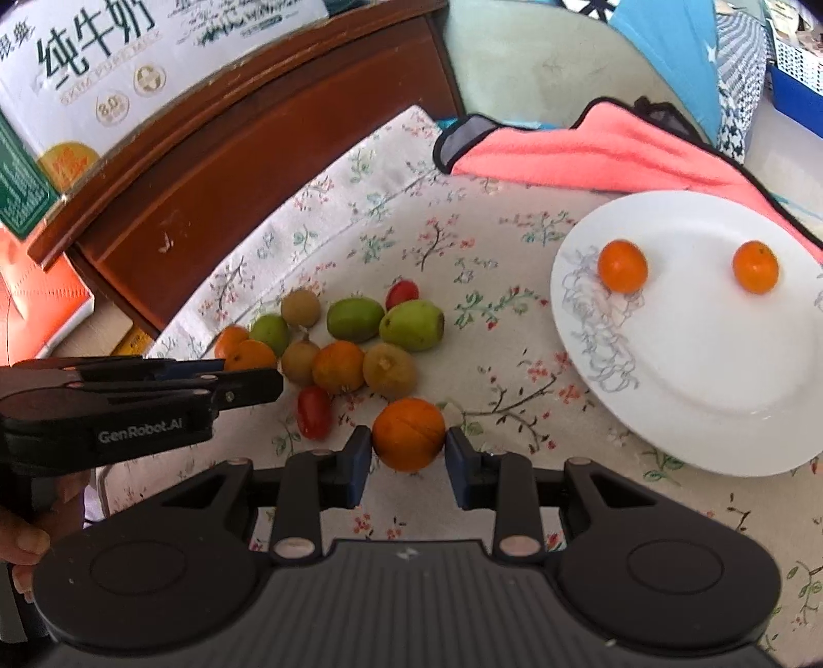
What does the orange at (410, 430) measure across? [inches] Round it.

From the image, the width of the orange at (410, 430) is estimated at 1 inch.

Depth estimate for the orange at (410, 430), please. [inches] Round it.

The depth of the orange at (410, 430) is 5 inches.

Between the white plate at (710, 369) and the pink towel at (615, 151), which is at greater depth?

Given the white plate at (710, 369) and the pink towel at (615, 151), the farther one from the lens is the pink towel.

